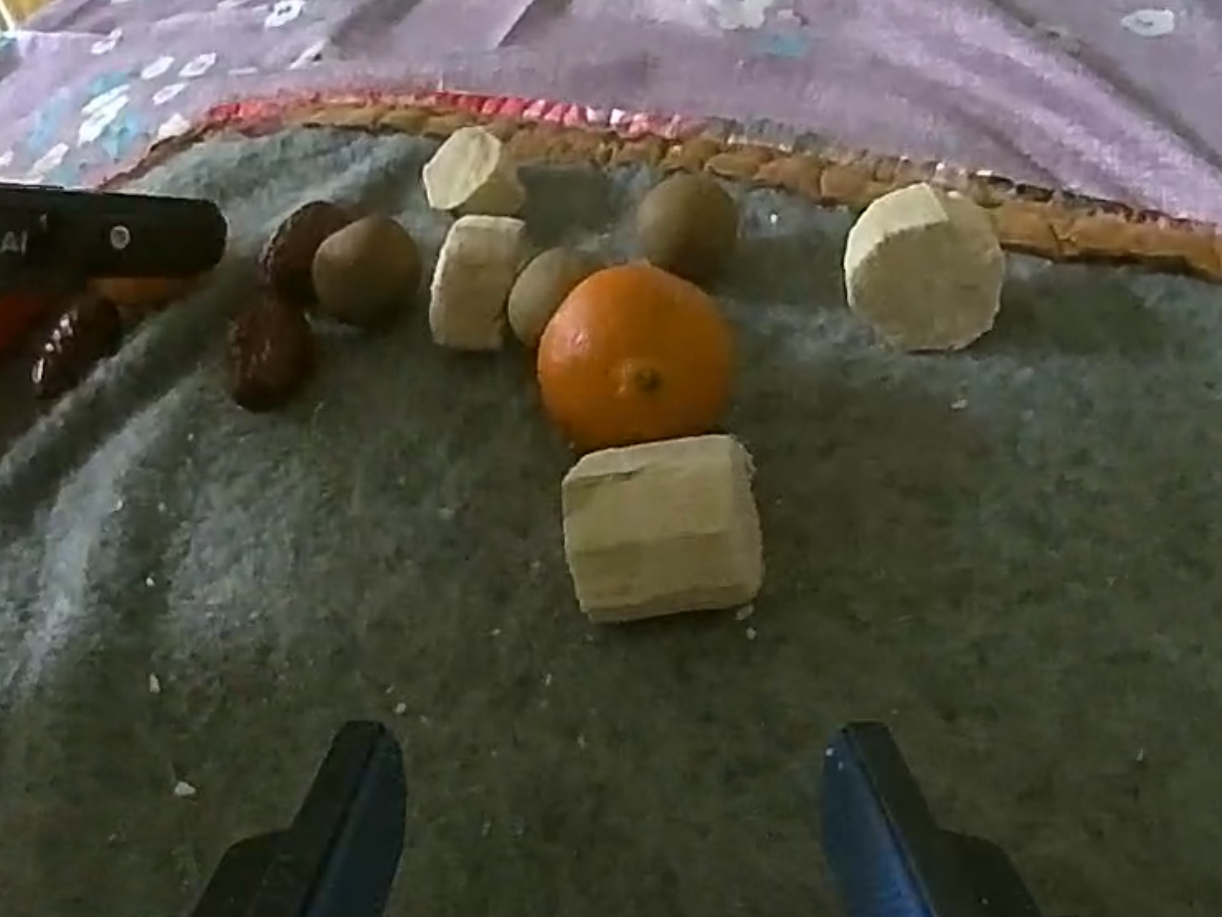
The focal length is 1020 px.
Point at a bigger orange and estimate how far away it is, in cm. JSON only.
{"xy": [638, 351], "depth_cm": 16.5}
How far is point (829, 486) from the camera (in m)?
0.174
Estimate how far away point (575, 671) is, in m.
0.162
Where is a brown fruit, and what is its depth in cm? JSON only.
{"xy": [362, 268], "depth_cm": 21.4}
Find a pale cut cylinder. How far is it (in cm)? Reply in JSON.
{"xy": [656, 521], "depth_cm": 15.0}
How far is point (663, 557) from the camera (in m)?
0.150
